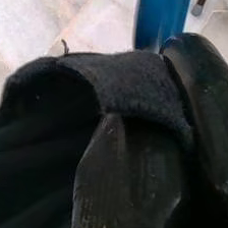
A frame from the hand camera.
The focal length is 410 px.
For this image, is the camera closer to point (157, 83) or not, when compared with point (225, 9)? Reply YES or NO.
YES
depth check: point (37, 12) beyond point (139, 114)? Reply YES or NO.
YES
Is point (9, 51) located more distant from the camera compared to point (204, 14)? Reply YES or NO.
NO
If I'm looking through this camera, how far away is point (116, 5)?
977 mm
Estimate how far point (225, 9) lies from point (204, 14) in the physical scene.
73 mm
dist point (139, 114) to point (116, 5)?
948 mm
